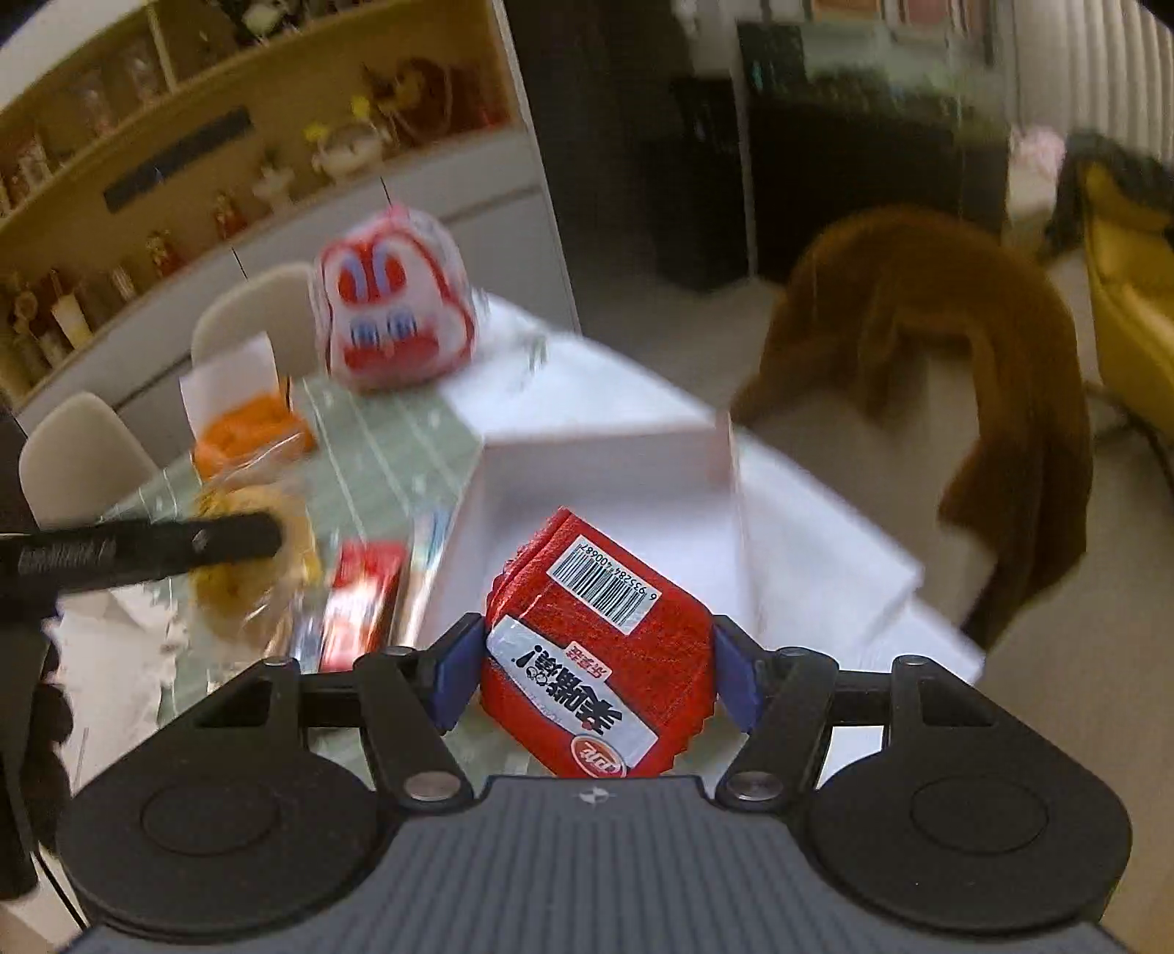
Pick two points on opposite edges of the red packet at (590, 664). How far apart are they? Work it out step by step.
Physical size: about 5.3 cm
Opposite edges: (530, 752), (655, 571)
Size in the image = sqrt((655 - 530)^2 + (752 - 571)^2) = 220 px
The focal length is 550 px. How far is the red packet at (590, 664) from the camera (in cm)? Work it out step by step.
Depth = focal length * physical size / size in the image = 550 * 5.3 / 220 = 13.2 cm
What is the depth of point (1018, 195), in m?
1.517
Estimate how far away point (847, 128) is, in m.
1.477
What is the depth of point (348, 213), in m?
1.169
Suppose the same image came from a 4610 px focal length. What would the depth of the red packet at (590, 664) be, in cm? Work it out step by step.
Depth = focal length * physical size / size in the image = 4610 * 5.3 / 220 = 111.1 cm
